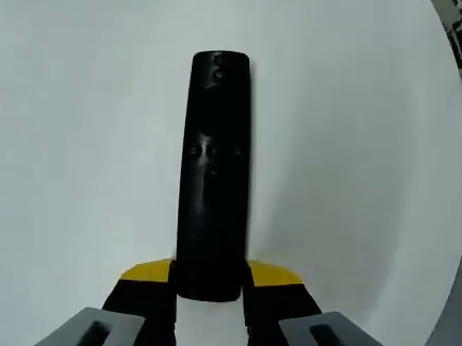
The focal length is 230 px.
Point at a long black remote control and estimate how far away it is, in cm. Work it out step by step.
Position in the image: (213, 175)
Endpoints: (181, 173), (249, 179)
Size in pixels = sqrt((249 - 181)^2 + (179 - 173)^2) = 68 px
Actual size ≈ 3.6 cm
Distance = focal length * actual size / size in pixels = 230 * 3.6 / 68 = 12.2 cm
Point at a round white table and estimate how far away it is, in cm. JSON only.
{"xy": [75, 87], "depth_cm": 15.4}
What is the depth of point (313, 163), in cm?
13.4
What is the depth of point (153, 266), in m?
0.091
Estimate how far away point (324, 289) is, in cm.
11.6
